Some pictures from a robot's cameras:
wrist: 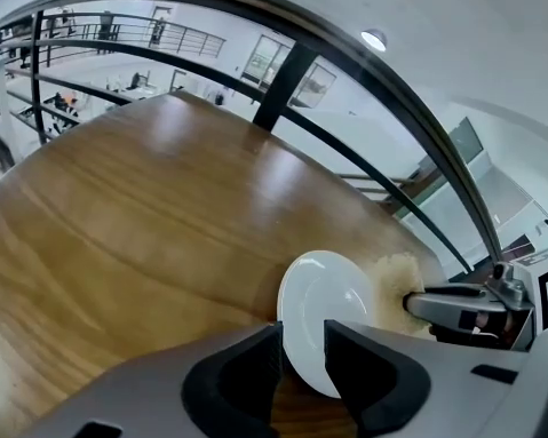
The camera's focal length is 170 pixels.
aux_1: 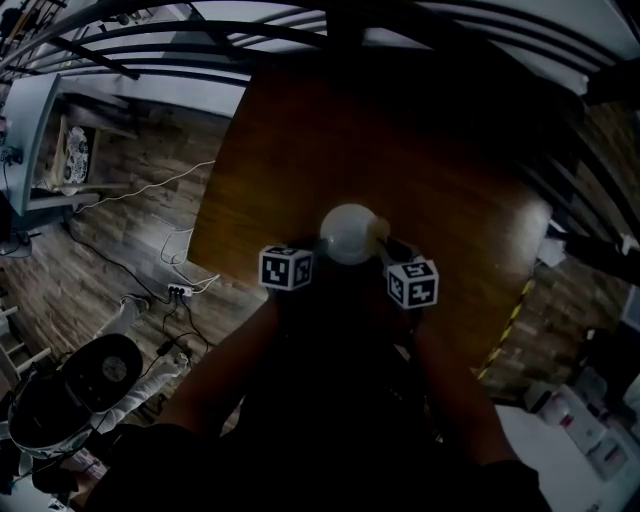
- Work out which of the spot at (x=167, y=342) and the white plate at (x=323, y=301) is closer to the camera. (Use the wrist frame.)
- the spot at (x=167, y=342)
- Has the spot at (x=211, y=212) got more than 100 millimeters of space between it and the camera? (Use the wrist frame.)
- yes
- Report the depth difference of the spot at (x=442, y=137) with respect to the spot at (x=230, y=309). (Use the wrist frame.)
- 209 millimeters
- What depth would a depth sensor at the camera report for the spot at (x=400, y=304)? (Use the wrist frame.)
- 142 millimeters
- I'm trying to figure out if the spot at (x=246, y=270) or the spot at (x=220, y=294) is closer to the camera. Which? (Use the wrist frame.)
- the spot at (x=220, y=294)
